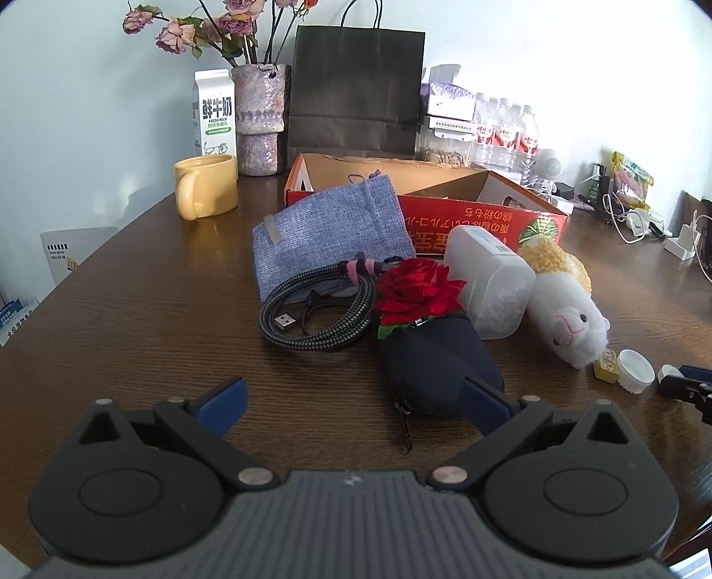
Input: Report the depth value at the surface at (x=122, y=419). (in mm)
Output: 70
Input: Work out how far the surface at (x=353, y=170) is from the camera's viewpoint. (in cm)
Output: 50.4
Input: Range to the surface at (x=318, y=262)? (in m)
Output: 0.283
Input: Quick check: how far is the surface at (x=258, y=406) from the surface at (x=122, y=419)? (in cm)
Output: 11.8
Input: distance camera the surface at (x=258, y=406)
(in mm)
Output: 183
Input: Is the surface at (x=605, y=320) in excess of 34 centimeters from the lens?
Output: no
